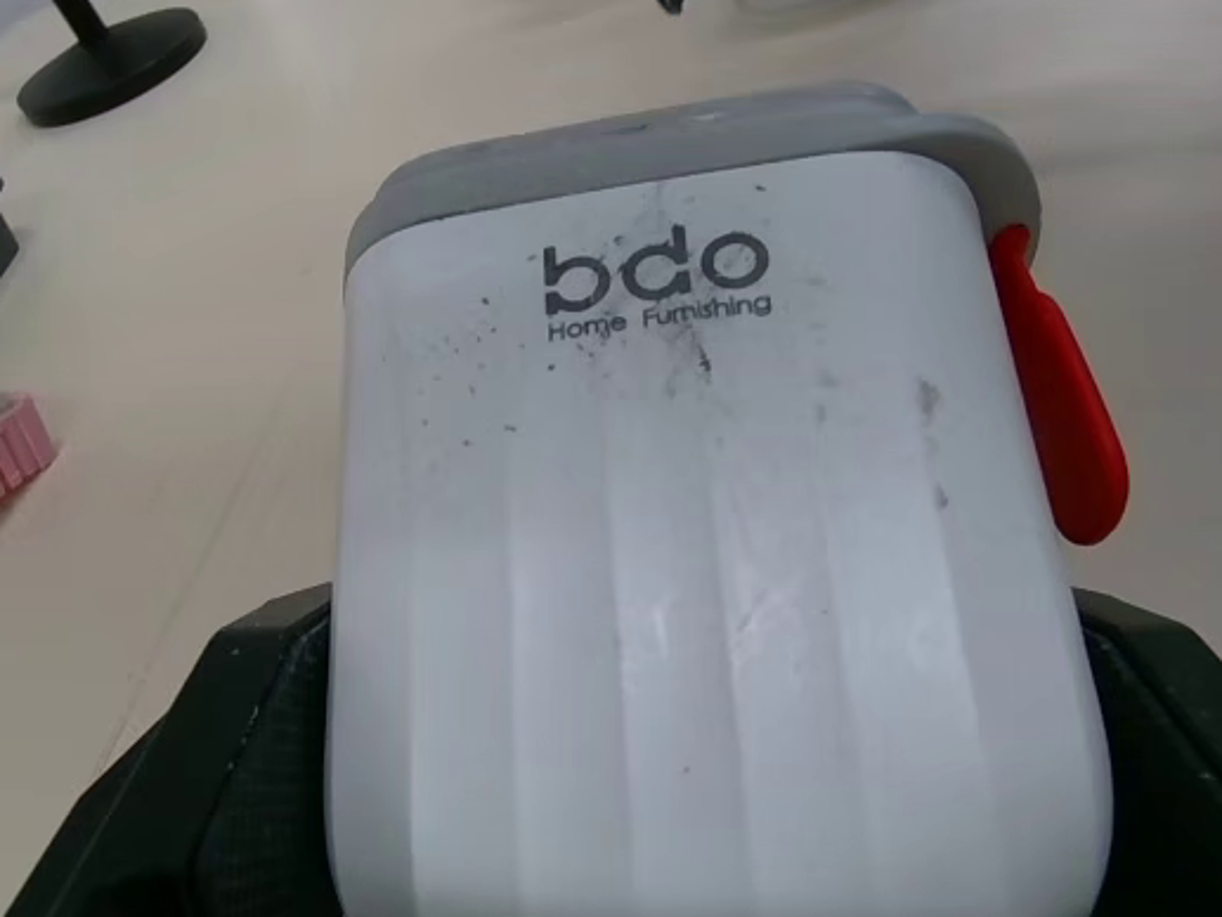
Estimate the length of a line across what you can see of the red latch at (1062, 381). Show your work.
Actual size ≈ 3.2 cm
Edges: (1025, 230), (1102, 539)
Size in pixels = √((1102 - 1025)² + (539 - 230)²) = 318 px
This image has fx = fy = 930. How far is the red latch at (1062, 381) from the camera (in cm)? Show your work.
Distance from the camera = focal length × actual size / size in pixels = 930 × 3.2 / 318 = 9.4 cm
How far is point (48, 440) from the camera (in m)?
0.253
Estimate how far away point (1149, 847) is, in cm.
6.7
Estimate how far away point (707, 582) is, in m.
0.068
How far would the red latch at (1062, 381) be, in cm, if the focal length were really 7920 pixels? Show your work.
Distance from the camera = focal length × actual size / size in pixels = 7920 × 3.2 / 318 = 79.7 cm
